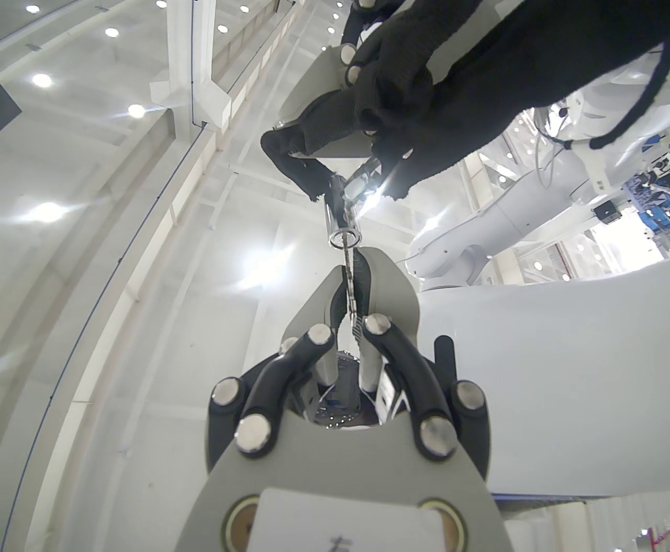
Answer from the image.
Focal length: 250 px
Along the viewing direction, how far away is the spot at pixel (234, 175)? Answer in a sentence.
From the viewpoint of this photo, the spot at pixel (234, 175) is 392.9 centimetres away.
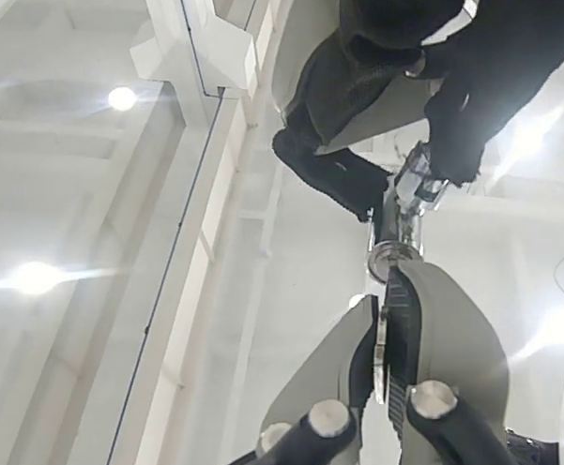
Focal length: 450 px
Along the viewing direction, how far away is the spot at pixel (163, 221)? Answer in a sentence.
From the viewpoint of this photo, the spot at pixel (163, 221) is 412.2 centimetres away.
